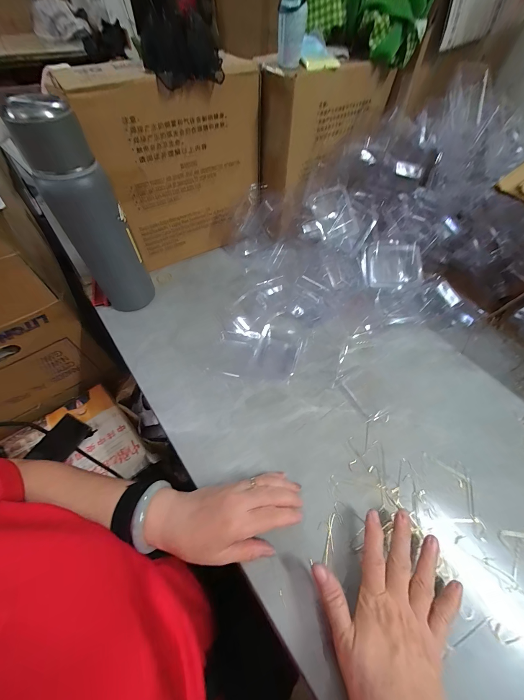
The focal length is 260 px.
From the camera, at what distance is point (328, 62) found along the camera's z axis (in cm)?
39.7

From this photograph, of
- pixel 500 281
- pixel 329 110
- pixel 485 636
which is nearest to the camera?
pixel 485 636

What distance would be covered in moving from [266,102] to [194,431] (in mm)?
530

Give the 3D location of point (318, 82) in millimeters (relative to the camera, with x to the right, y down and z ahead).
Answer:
(88, -416, 399)

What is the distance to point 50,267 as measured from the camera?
1.512 ft

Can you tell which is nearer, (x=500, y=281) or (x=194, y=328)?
(x=194, y=328)

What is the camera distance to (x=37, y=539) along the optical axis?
22.2 cm

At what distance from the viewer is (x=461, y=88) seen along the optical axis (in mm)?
419

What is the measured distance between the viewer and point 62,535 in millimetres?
232

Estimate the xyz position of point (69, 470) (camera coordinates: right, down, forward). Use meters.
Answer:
(-0.231, 0.145, 0.307)

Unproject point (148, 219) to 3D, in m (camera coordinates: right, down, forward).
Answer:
(-0.201, -0.232, 0.455)

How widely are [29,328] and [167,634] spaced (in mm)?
534

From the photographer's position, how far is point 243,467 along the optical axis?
33.3 centimetres

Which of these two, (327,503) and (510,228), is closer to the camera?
(327,503)

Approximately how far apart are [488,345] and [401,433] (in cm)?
25.4

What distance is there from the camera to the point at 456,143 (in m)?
0.467

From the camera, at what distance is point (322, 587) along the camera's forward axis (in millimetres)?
243

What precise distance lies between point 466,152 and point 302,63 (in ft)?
1.082

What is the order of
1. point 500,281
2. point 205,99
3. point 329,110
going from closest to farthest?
point 205,99 < point 329,110 < point 500,281

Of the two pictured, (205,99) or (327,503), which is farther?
(205,99)

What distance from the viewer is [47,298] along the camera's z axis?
0.472m

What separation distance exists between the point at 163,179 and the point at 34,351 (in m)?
0.432

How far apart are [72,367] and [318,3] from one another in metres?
0.843
